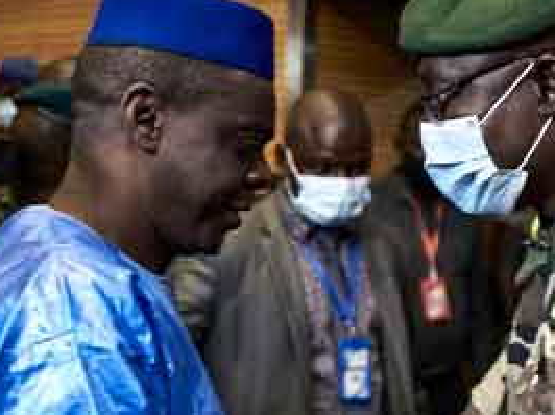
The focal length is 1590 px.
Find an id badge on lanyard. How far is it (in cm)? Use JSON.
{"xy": [349, 324], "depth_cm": 286.7}
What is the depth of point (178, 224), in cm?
162.8
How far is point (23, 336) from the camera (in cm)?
142.3
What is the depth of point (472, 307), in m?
3.416
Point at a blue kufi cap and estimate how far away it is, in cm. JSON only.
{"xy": [184, 26], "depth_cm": 161.2}
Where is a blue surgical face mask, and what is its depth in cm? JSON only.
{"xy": [476, 161], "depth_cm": 163.6}
